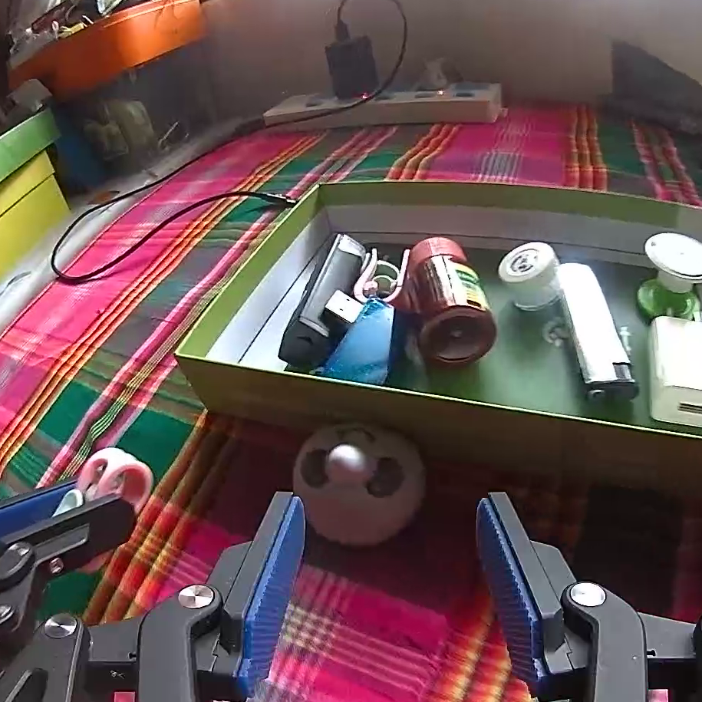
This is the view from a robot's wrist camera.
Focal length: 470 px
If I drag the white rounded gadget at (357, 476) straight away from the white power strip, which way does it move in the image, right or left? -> left
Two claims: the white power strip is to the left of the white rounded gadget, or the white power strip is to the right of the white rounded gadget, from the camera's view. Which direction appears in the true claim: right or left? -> right
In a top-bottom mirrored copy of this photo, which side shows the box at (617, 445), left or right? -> right
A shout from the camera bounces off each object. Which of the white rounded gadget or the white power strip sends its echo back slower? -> the white power strip
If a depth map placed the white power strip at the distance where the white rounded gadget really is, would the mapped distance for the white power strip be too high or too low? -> too low
